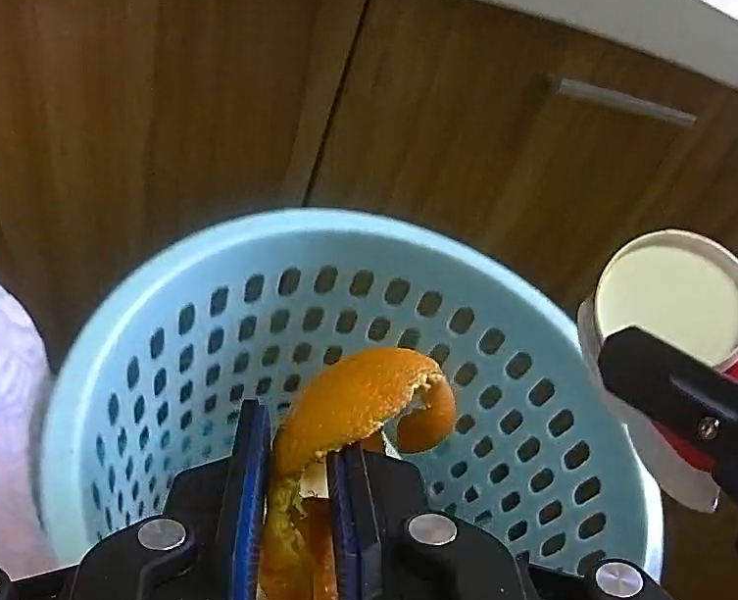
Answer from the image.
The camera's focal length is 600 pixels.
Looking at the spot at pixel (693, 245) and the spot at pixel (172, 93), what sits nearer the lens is the spot at pixel (693, 245).
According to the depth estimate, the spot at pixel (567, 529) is 0.291 m from the camera.
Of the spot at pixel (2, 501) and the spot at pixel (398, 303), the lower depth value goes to the spot at pixel (2, 501).
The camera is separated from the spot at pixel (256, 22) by 0.270 m.
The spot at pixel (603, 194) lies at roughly 0.449 m from the camera.
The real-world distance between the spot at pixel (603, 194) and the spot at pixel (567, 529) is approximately 0.269 m.
